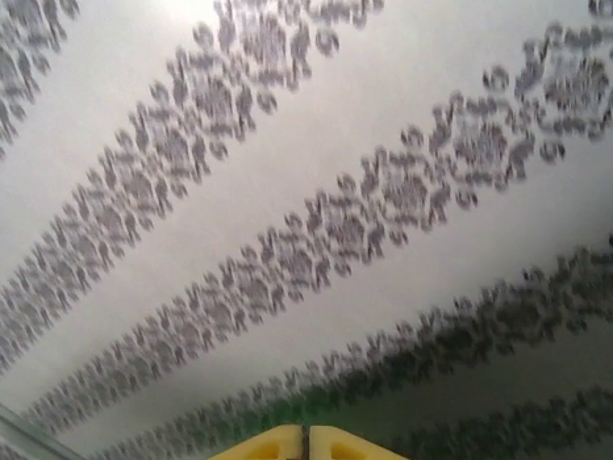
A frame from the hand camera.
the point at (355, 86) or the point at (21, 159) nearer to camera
point at (355, 86)

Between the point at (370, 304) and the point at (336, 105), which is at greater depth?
point at (370, 304)

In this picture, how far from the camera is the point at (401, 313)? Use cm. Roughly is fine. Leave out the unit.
43

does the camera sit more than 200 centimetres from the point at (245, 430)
no

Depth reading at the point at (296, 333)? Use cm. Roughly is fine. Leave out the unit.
48

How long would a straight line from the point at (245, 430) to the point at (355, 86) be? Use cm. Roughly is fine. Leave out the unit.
47

